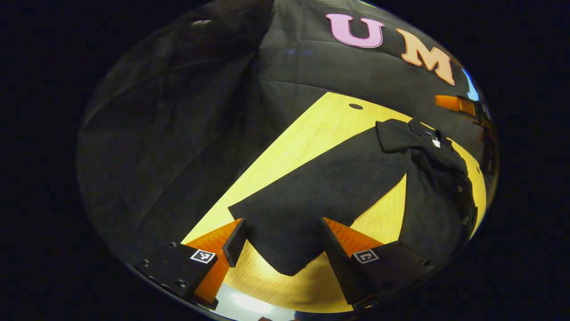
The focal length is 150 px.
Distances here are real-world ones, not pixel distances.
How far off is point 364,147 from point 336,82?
548 mm

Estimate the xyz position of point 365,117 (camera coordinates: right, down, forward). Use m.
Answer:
(0.238, -0.150, 0.350)

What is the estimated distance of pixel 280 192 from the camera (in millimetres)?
177

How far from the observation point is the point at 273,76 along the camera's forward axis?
2.212 feet

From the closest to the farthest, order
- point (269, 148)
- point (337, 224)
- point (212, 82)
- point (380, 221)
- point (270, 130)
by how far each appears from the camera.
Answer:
point (337, 224), point (380, 221), point (269, 148), point (212, 82), point (270, 130)

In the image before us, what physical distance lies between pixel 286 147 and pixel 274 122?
70.8 centimetres

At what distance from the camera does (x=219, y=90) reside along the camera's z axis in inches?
17.84

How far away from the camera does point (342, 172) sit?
19.9 centimetres

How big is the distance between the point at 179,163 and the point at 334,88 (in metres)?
0.78

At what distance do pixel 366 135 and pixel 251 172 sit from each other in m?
0.26

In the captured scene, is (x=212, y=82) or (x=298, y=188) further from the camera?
(x=212, y=82)

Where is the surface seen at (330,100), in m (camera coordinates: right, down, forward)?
(0.162, -0.251, 0.443)

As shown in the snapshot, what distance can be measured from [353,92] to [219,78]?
621 mm

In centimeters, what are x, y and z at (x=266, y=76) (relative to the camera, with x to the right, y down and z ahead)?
(-11.3, -58.0, 68.6)

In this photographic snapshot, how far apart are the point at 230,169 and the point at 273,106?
1.650ft

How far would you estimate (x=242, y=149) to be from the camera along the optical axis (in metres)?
0.73

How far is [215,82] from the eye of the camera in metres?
0.42

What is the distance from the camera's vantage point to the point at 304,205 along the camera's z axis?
0.534 feet

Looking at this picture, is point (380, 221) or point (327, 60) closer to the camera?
point (380, 221)

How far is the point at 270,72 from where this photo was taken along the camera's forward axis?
66.6cm

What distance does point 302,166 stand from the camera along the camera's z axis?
20.8 cm

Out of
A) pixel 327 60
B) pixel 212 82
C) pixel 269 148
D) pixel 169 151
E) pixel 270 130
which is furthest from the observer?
pixel 270 130

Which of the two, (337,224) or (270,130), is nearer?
(337,224)
